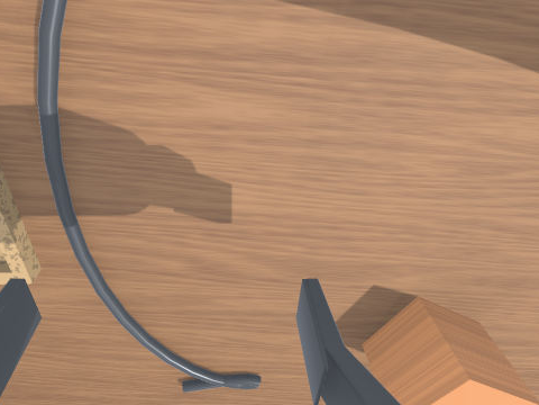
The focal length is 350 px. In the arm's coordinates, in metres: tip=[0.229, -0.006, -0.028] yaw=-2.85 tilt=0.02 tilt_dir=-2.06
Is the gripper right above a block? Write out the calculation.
Block: at (442, 360)
Going straight down, the gripper lands at: (178, 223)
Error right in the image: about 0.125 m
Error up in the image: about -0.056 m
Image right, in the arm's axes = (cos(yaw), sin(yaw)) = (cos(-2.85), sin(-2.85)) = (-0.958, -0.287)
Image up, in the arm's axes = (-sin(yaw), cos(yaw)) = (0.287, -0.958)
Move = error right * image right + error up * image up = 0.125 * (-0.958, -0.287) + (-0.056) * (0.287, -0.958) = (-0.136, 0.018) m
Goal = tip + move = (0.229, -0.006) + (-0.136, 0.018) = (0.093, 0.012) m
Distance to move = sqrt((-0.136)^2 + 0.018^2) = 0.137 m
Lined up (within 0.02 m)? 0.137 >= 0.02, so no
